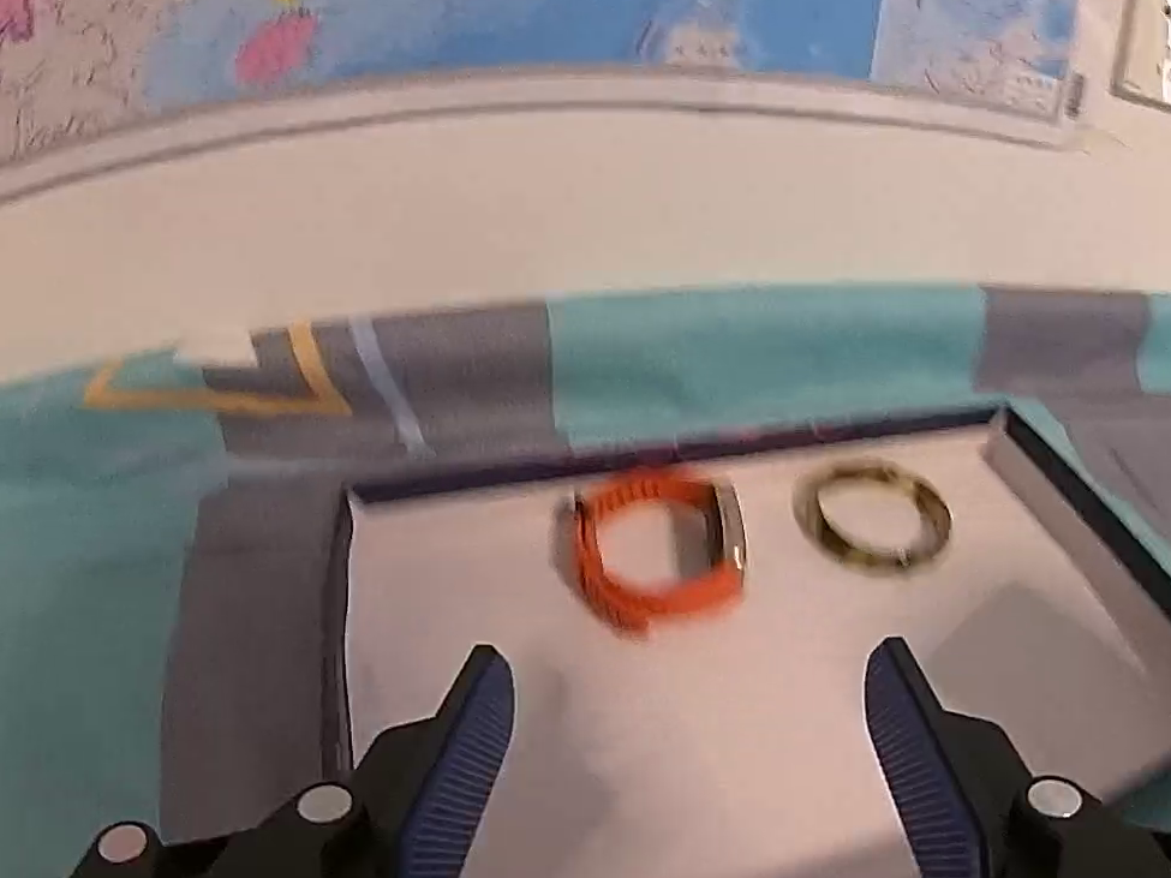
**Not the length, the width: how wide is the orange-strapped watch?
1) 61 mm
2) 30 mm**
1

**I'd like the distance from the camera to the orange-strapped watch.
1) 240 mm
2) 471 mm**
1

